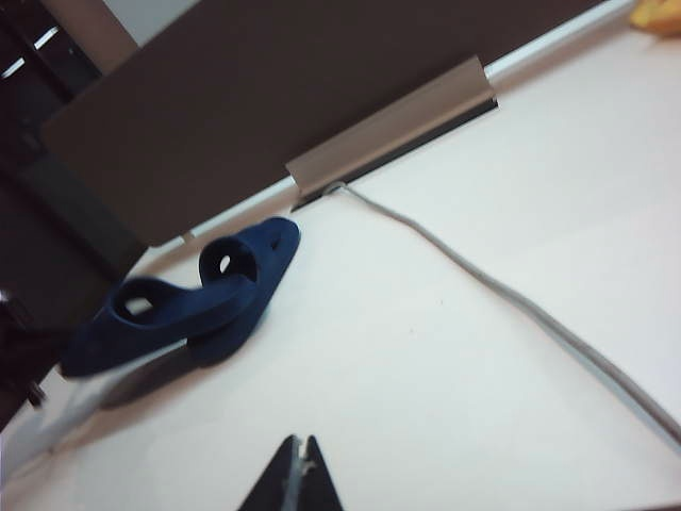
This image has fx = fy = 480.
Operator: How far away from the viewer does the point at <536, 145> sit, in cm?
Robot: Approximately 53.5 cm.
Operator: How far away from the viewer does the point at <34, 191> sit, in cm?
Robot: Approximately 330.7 cm.
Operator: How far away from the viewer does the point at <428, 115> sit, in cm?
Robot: Approximately 78.2 cm.
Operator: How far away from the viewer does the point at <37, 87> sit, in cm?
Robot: Approximately 342.7 cm.
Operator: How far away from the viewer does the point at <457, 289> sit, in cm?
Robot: Approximately 42.2 cm.
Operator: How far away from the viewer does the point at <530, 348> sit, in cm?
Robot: Approximately 32.9 cm.
